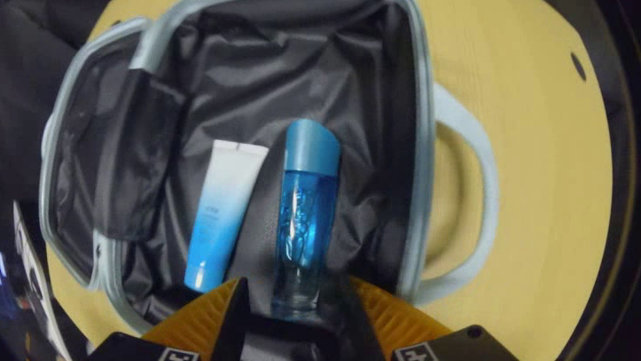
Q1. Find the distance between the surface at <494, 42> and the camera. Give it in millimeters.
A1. Approximately 257 mm.

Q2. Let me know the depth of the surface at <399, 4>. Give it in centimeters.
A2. Roughly 17.5 cm.

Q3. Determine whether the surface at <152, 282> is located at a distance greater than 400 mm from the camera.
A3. No

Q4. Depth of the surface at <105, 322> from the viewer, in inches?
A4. Maybe 10.8 in.

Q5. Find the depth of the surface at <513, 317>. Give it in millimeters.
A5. Looks like 213 mm.

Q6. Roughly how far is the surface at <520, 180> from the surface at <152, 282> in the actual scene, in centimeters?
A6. I'd say 36.2 cm.

